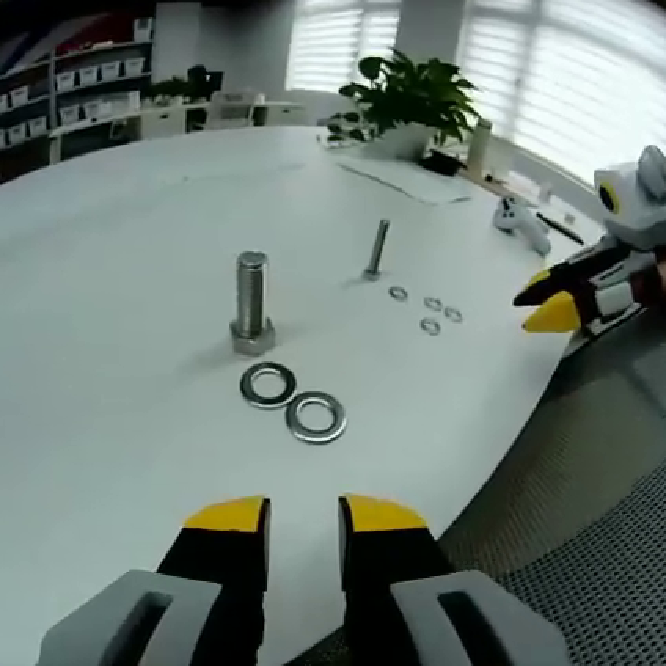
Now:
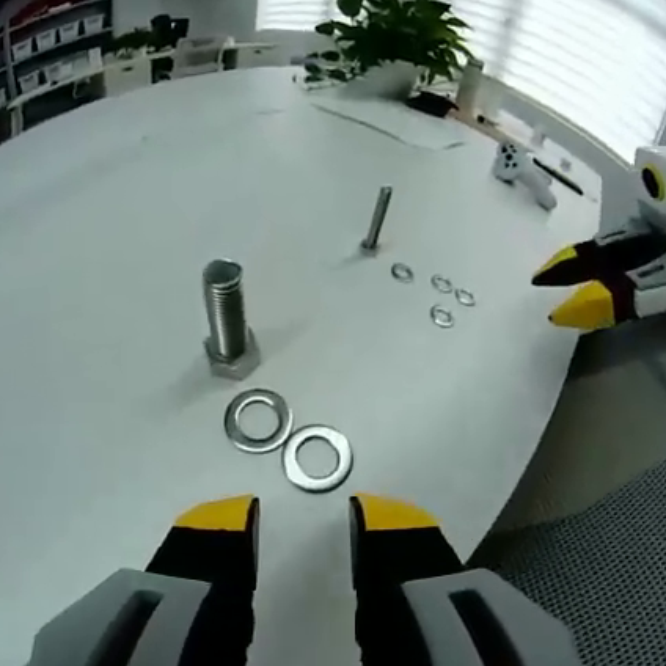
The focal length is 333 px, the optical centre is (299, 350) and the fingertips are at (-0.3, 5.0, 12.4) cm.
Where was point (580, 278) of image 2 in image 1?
[552, 293]
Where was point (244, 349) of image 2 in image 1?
[262, 329]
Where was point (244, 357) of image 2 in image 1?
[261, 336]
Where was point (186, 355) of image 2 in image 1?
[211, 338]
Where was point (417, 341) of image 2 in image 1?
[408, 347]
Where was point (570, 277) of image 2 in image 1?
[546, 295]
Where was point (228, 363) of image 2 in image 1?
[248, 338]
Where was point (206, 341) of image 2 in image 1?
[232, 322]
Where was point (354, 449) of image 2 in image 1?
[348, 416]
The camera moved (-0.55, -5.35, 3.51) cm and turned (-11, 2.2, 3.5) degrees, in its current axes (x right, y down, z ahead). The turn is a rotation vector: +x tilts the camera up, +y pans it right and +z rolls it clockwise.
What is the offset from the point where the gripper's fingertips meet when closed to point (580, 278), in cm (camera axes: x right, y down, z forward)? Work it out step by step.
Match in image 1: (552, 293)
Lens distortion: large, but it has little effect on this depth
Without the rotation = (552, 293) rotated by (11, -2.2, -3.5) degrees = (540, 211)
Disparity in y = 211 - 278 = -67 px
Pixels from centre = 211 - 350 = -139 px
Depth = (focal length * move down - pixels from centre * move ahead) / disparity = (333 * (-5.35) - (-139) * 3.51) / (-67) = (-1781.55 - (-487.89)) / (-67) = -1293.66 / (-67) = 19.3 cm
Right of the camera: about 22.8 cm
Down from the camera: about -5.8 cm
Offset = (right, down, depth) - fingertips = (22.8, -5.8, 19.3) - (-0.3, 5.0, 12.4) = (23.1, -10.8, 6.9) cm
Would the fingertips close on that exact spot? no
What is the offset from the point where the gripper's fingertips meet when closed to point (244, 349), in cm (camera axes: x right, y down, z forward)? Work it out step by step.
Match in image 1: (262, 329)
Lens distortion: small
Without the rotation = (262, 329) rotated by (11, -2.2, -3.5) degrees = (244, 266)
Disparity in y = 266 - 349 = -83 px
Pixels from centre = 266 - 350 = -84 px
Depth = (focal length * move down - pixels from centre * move ahead) / disparity = (333 * (-5.35) - (-84) * 3.51) / (-83) = (-1781.55 - (-294.84)) / (-83) = -1486.71 / (-83) = 17.9 cm
Right of the camera = (x - centre x) * depth / focal length = (244 - 299) * 17.9 / 333 = -3.0 cm
Down from the camera = (y - centre y) * depth / focal length = (349 - 350) * 17.9 / 333 = -0.1 cm
Offset = (right, down, depth) - fingertips = (-3.0, -0.1, 17.9) - (-0.3, 5.0, 12.4) = (-2.7, -5.1, 5.5) cm
Would the fingertips close on that exact spot? no
